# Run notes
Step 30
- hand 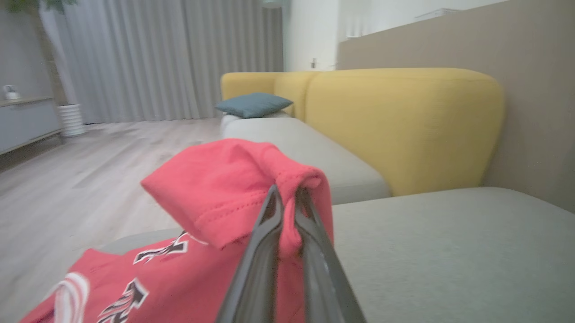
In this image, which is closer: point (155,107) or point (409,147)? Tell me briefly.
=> Should be point (409,147).
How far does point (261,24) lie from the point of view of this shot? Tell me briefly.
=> 327 cm, roughly.
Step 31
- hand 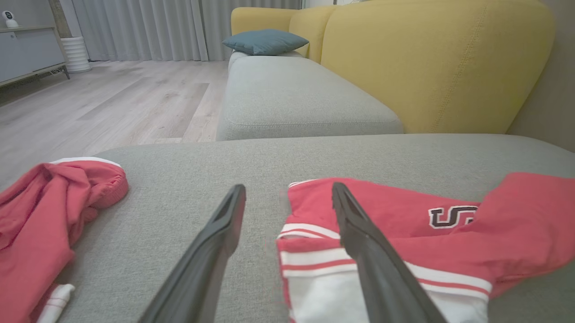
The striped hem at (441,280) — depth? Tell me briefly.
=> 17 cm.
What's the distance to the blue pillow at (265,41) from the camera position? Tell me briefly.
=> 150 cm, roughly.
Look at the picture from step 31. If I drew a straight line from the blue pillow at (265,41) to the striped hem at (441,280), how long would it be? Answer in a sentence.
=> It comes to 168 cm.
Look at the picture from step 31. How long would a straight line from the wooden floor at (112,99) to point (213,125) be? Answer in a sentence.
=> My estimate is 101 cm.
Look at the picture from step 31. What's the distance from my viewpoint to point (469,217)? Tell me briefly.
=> 22 cm or so.
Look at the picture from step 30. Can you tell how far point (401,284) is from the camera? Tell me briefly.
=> 31 cm.
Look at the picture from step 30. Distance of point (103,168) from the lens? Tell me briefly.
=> 166 cm, roughly.
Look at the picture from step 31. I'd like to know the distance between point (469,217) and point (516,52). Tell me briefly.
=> Estimated: 59 cm.
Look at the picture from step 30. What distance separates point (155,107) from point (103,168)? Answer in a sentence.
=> I get 202 cm.
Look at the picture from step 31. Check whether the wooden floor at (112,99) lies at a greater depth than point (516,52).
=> yes
